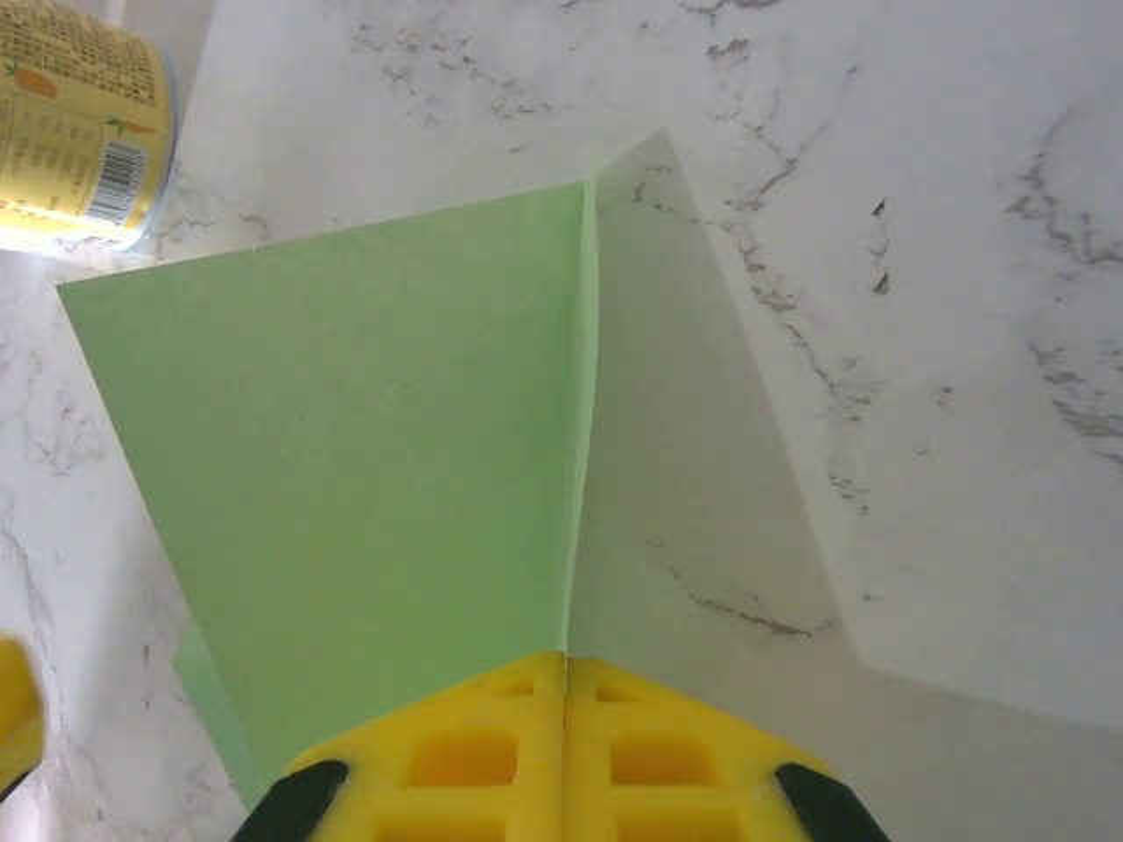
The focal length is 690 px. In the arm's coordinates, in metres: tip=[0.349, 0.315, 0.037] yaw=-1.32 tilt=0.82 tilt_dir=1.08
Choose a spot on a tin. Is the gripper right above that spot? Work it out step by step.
Tin: at (79, 123)
Where the gripper would land: (653, 661)
Offset right in the image ≈ -0.179 m
Offset up in the image ≈ 0.138 m
Image right, in the arm's axes = (cos(yaw), sin(yaw)) = (cos(-1.32), sin(-1.32)) = (0.248, -0.969)
Image up, in the arm's axes = (-sin(yaw), cos(yaw)) = (0.969, 0.248)
Move = offset right · image right + offset up · image up = -0.179 · (0.248, -0.969) + 0.138 · (0.969, 0.248) = (0.089, 0.208) m
Target = tip + move = (0.349, 0.315) + (0.089, 0.208) = (0.438, 0.523) m
Distance to move = √(0.089² + 0.208²) = 0.226 m
Lined up (within 0.02 m)? 0.226 ≥ 0.02, so no
